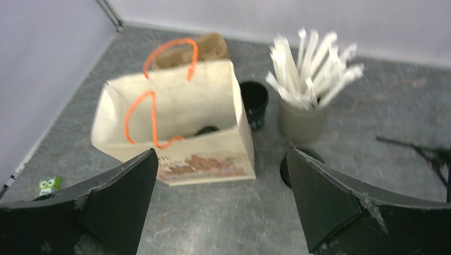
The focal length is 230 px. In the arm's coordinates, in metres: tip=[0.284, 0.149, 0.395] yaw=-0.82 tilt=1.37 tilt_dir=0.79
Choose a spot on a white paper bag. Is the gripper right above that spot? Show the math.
White paper bag: at (210, 158)
Going straight down, the gripper lands at: (260, 217)
Error right in the image ≈ -0.065 m
Error up in the image ≈ 0.078 m
Image right, in the arm's axes = (cos(yaw), sin(yaw)) = (cos(-0.82), sin(-0.82)) = (0.682, -0.731)
Image up, in the arm's axes = (-sin(yaw), cos(yaw)) = (0.731, 0.682)
Move = error right × image right + error up × image up = -0.065 × (0.682, -0.731) + 0.078 × (0.731, 0.682) = (0.013, 0.101) m
Goal = tip + move = (0.284, 0.149) + (0.013, 0.101) = (0.297, 0.250) m
Length of the move = √(0.013² + 0.101²) = 0.102 m
Lined up (within 0.02 m)? 0.102 ≥ 0.02, so no
